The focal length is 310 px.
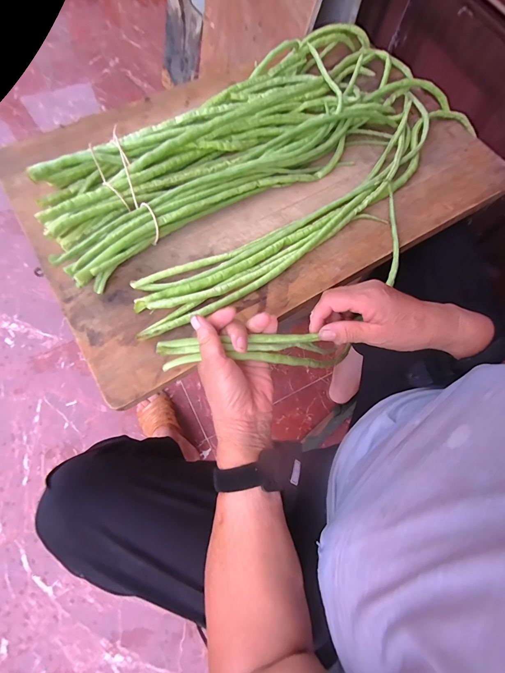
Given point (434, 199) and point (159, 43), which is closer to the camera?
point (434, 199)

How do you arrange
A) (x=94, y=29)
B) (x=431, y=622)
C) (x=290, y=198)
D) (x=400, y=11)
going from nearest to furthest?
(x=431, y=622) < (x=290, y=198) < (x=400, y=11) < (x=94, y=29)

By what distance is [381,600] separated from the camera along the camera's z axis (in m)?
0.198

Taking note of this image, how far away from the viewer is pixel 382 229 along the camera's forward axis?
43.1 cm

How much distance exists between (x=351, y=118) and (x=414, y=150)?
11.0 centimetres

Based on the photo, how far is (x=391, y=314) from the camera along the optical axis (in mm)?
292

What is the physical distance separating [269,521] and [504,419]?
0.205 meters

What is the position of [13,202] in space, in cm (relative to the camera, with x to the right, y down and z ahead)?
(-32.4, -18.2, 41.5)

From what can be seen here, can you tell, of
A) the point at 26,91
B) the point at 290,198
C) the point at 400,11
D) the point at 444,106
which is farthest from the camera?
the point at 26,91

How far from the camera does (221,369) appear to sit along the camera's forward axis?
285 millimetres

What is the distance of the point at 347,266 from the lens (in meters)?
0.403

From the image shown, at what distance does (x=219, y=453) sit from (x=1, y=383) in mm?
776

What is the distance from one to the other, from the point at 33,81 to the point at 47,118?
0.618 feet

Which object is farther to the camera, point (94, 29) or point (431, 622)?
point (94, 29)

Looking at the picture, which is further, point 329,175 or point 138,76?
point 138,76

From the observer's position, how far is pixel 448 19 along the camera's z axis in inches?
21.06

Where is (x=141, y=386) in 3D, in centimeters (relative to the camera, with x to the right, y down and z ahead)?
(-12.4, 5.5, 33.9)

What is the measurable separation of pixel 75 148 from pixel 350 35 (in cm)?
49.4

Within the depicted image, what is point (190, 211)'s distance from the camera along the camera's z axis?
386mm

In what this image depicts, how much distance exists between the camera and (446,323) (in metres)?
0.293

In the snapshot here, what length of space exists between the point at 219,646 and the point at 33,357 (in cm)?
80.2

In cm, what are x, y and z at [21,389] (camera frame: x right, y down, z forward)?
(-58.4, 13.4, 77.5)

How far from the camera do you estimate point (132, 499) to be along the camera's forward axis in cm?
29.6
